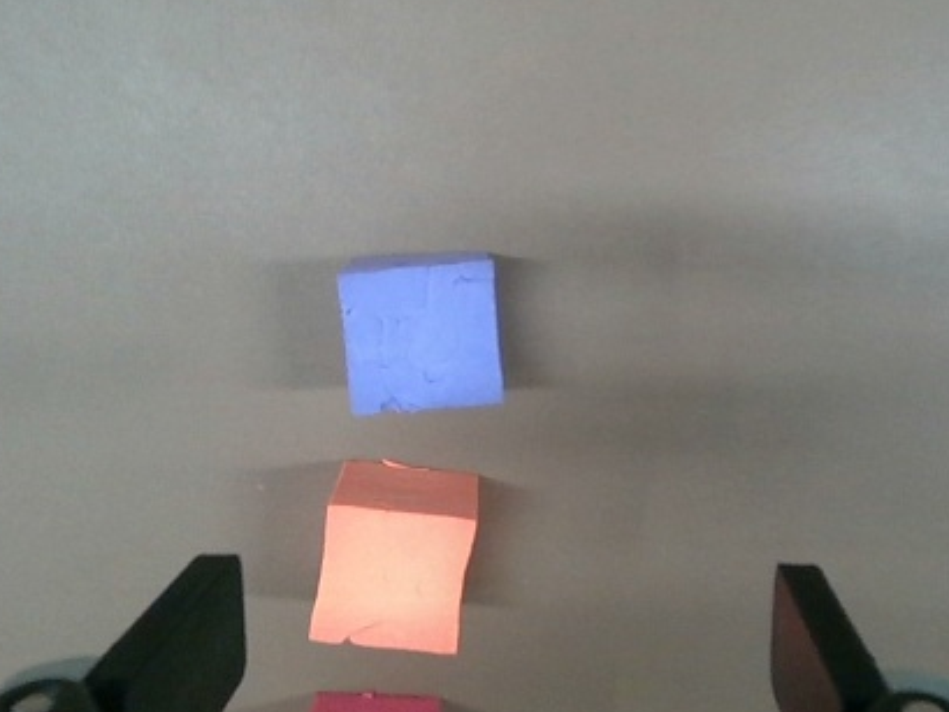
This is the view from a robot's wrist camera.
object width the purple-blue block near (416, 311) (centimetres): 6.1
true width of the orange block near (402, 525) (centimetres): 5.7
point-to-point distance the purple-blue block near (416, 311)–the orange block near (402, 525) (centimetres): 8.9
